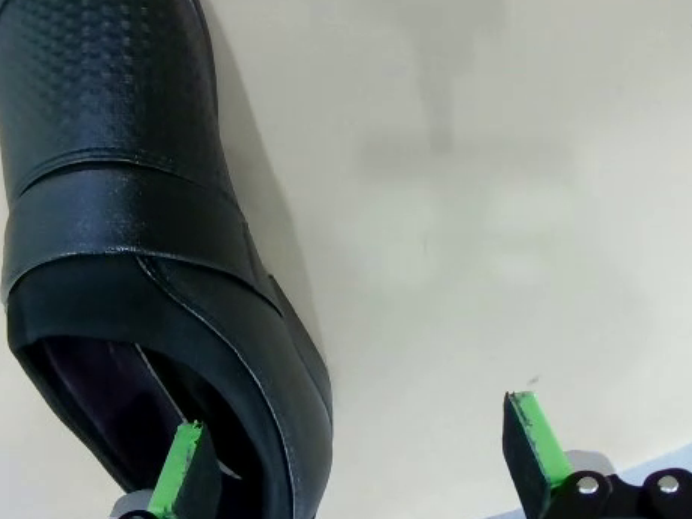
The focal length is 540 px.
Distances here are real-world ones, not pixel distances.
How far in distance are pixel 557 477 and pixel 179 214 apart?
105 millimetres

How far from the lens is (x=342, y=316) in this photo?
0.743 feet

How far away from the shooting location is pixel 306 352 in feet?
0.708

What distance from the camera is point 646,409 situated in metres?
0.244

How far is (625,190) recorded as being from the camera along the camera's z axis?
0.202m

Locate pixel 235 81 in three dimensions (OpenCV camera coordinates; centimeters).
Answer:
(-4.1, -6.5, 19.2)

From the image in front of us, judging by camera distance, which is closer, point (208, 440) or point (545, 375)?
point (208, 440)

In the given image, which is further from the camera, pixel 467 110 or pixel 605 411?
pixel 605 411

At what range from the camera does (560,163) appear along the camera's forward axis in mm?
200

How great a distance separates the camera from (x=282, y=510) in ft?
0.497

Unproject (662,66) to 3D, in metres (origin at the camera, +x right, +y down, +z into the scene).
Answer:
(0.126, -0.076, 0.183)

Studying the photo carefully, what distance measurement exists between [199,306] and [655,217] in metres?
0.186

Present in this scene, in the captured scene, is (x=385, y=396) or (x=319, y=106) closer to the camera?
(x=319, y=106)

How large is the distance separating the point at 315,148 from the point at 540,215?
93 mm

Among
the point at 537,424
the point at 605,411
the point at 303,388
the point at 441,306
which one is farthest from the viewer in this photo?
the point at 605,411

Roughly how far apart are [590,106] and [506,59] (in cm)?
3.9

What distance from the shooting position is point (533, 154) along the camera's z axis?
19.9 centimetres

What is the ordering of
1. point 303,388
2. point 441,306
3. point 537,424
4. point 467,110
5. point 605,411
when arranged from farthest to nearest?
point 605,411 > point 441,306 > point 467,110 > point 303,388 > point 537,424

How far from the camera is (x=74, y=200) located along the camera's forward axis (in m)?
0.119

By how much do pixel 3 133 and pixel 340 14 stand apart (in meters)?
0.122

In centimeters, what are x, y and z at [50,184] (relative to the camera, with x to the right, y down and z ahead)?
(-7.4, -1.8, 12.2)

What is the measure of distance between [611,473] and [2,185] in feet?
0.816

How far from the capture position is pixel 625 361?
0.765 feet
